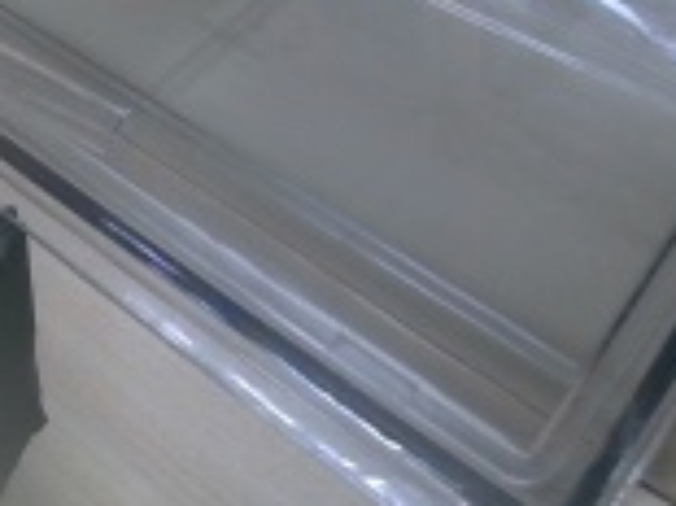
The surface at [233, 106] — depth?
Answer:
0.215 m
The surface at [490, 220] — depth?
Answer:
0.192 m
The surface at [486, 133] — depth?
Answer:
0.205 m
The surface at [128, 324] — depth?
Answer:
0.187 m
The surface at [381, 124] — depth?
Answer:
0.208 m
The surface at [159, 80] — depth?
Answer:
0.222 m
